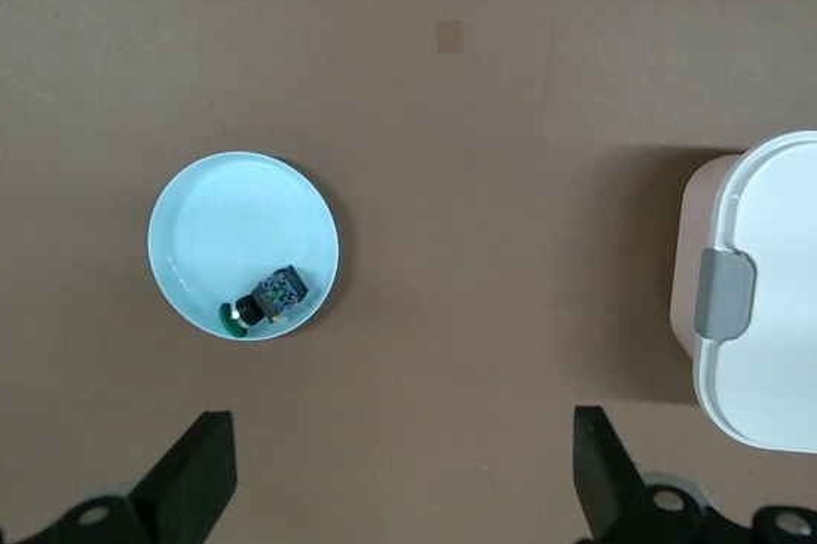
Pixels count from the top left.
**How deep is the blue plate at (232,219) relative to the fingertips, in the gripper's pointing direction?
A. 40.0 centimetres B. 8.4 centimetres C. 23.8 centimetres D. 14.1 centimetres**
A.

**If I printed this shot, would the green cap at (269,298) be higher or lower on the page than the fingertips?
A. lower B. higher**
B.

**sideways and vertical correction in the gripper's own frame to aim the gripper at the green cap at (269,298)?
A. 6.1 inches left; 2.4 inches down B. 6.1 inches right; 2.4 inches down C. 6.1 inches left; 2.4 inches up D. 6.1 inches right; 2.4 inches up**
A.

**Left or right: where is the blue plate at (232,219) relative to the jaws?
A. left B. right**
A.

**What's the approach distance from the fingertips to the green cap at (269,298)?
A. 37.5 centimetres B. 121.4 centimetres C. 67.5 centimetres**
A.

